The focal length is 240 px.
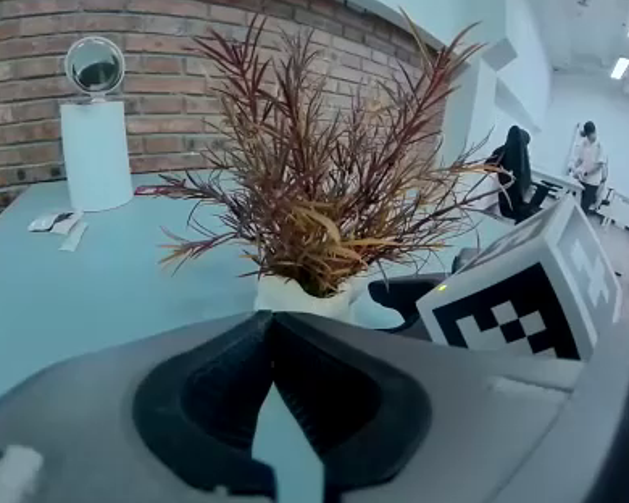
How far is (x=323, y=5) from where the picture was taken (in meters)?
0.555

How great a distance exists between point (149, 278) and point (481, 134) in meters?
1.976

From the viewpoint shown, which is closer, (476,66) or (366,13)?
(366,13)

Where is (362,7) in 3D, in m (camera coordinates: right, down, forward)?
(0.230, -0.887, 0.637)

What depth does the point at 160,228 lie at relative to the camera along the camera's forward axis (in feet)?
1.247

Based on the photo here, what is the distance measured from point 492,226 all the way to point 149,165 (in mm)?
1024

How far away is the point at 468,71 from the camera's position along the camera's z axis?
114.3cm

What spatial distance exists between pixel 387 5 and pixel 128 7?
902 mm

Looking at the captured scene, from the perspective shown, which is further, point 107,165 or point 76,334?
point 107,165

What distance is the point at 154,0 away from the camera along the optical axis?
357 mm

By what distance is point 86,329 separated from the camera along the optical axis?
18.7 centimetres

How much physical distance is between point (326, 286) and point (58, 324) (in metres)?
0.278

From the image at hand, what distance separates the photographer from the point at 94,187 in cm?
36.1

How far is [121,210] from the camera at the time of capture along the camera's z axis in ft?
1.324

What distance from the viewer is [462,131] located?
1.333 meters

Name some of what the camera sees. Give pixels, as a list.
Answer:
- plant (312, 191)

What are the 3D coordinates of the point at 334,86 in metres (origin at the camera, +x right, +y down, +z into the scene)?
(0.089, -0.552, 0.710)

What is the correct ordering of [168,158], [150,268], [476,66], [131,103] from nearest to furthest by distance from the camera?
[150,268] < [131,103] < [168,158] < [476,66]
